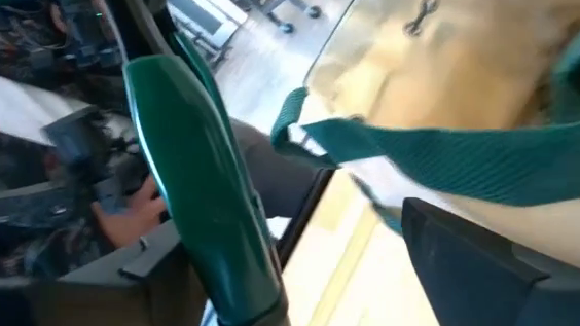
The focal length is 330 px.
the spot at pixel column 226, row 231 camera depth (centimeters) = 7
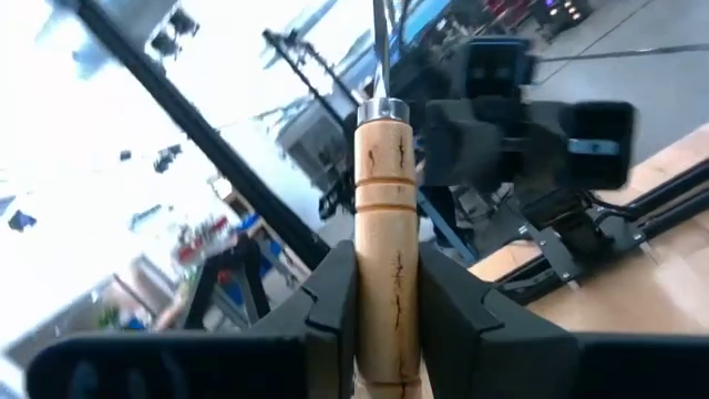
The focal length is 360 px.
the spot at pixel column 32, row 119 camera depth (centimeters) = 276
